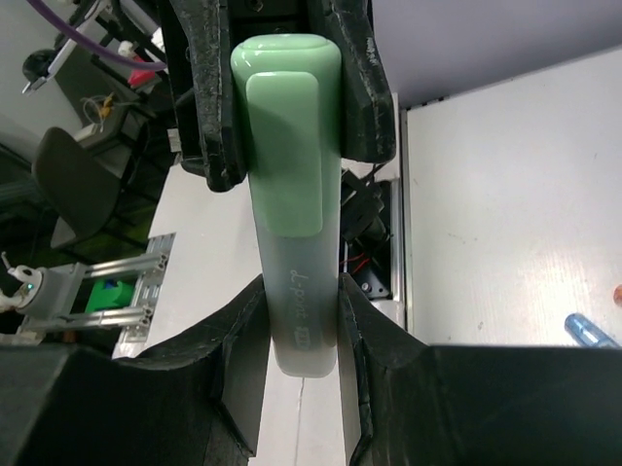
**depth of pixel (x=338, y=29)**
Approximately 3.7 inches.

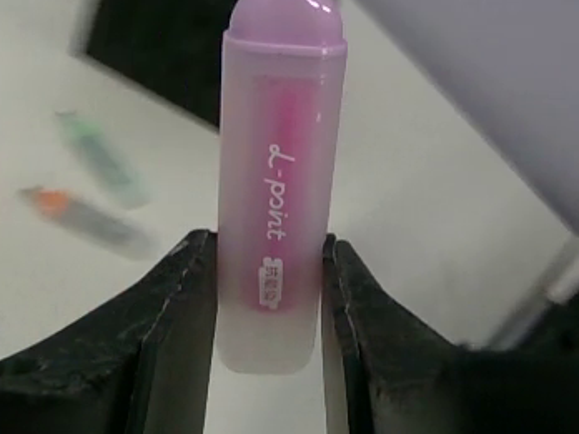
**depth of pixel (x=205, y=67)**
Approximately 22.4 inches.

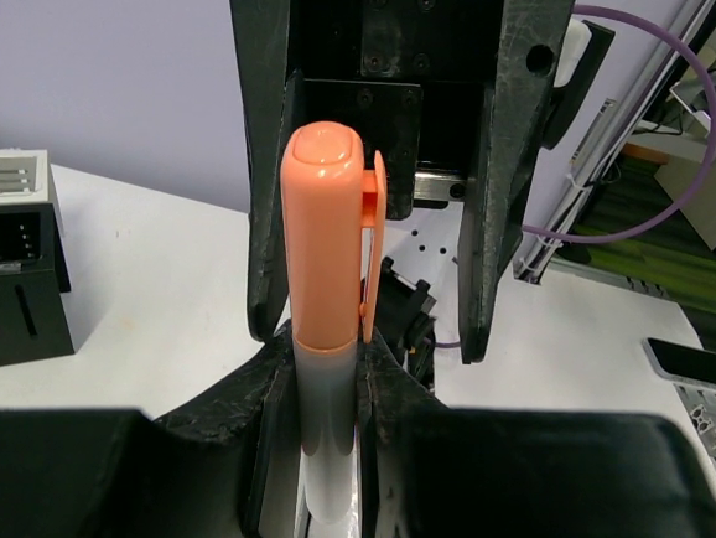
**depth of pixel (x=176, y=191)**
Approximately 32.5 inches.

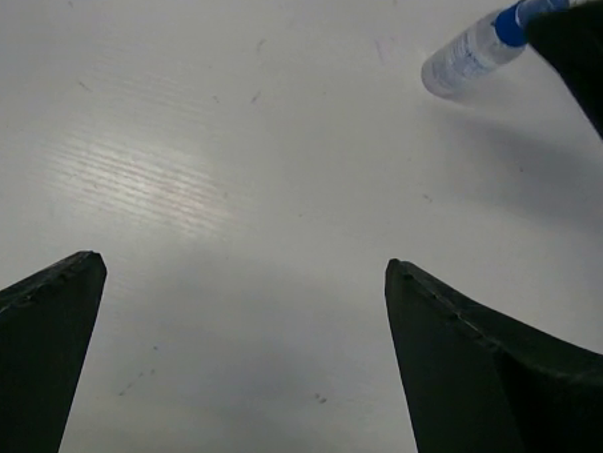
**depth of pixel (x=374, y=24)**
Approximately 15.0 inches.

